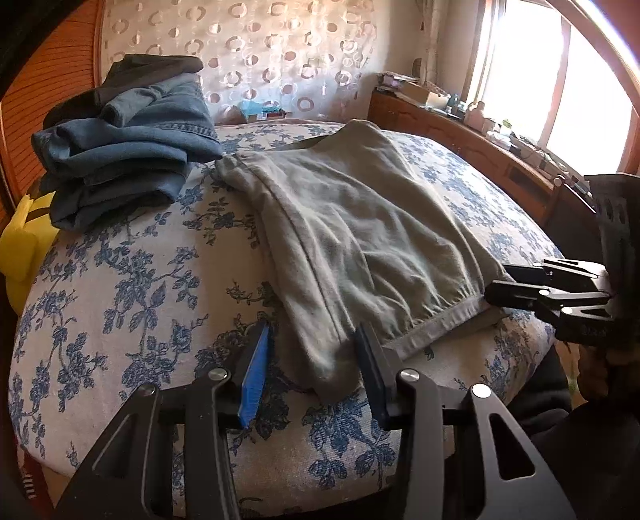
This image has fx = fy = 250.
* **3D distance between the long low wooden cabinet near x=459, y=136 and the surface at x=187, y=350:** 1753 mm.
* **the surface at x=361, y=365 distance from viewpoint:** 98 mm.
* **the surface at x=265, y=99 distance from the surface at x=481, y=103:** 1713 mm.
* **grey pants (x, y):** x=351, y=239
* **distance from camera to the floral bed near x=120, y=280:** 137 mm.
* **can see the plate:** No.
